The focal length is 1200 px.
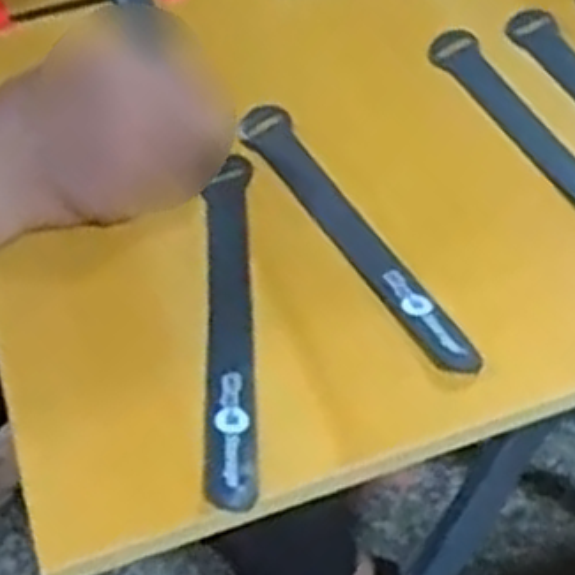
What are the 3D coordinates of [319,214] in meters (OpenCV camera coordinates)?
(0.015, -0.035, 0.572)

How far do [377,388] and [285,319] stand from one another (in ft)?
0.194

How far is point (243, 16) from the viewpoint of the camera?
706 mm

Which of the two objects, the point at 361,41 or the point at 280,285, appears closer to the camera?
the point at 280,285

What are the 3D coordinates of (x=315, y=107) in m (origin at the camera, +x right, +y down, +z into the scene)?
(0.015, -0.096, 0.636)

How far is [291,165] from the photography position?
23.88 inches

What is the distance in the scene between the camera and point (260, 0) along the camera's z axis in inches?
28.46

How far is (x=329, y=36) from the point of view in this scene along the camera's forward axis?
2.283ft

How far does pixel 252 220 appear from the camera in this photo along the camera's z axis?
576mm

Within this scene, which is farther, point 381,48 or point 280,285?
point 381,48

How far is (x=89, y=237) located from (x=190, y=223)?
0.166ft

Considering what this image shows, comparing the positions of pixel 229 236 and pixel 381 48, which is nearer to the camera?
pixel 229 236

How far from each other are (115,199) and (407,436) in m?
0.201

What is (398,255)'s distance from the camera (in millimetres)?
549

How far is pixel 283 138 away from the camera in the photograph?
2.030ft

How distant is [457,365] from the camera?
0.498 metres

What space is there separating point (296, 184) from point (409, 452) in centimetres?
17.1

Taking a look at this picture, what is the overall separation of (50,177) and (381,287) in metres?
0.167

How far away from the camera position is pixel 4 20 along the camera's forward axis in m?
0.762

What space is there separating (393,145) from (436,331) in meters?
0.130

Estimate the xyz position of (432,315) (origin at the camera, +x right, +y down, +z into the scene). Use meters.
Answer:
(0.063, 0.012, 0.520)
